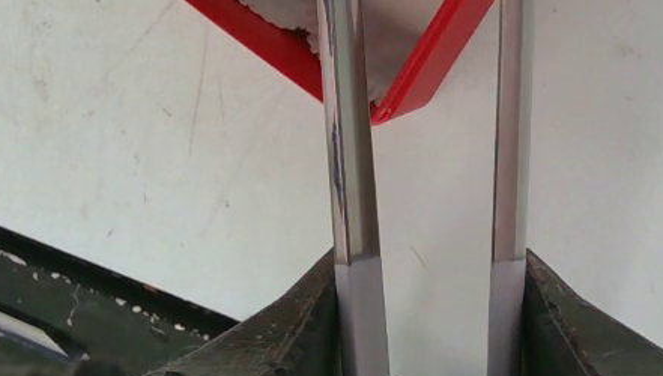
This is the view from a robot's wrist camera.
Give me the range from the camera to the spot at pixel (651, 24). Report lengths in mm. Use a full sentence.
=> The spot at pixel (651, 24) has a depth from the camera of 266 mm.
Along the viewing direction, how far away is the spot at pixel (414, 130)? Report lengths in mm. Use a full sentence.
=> Relative to the camera, the spot at pixel (414, 130) sits at a depth of 328 mm.
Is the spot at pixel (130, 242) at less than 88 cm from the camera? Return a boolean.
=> true
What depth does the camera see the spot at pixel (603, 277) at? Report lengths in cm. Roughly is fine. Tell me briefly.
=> The spot at pixel (603, 277) sits 30 cm from the camera.
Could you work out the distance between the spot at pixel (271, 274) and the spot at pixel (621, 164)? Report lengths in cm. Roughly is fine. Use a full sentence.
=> The actual distance between the spot at pixel (271, 274) and the spot at pixel (621, 164) is close to 21 cm.
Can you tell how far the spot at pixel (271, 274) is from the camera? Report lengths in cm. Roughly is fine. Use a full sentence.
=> Relative to the camera, the spot at pixel (271, 274) sits at a depth of 39 cm.
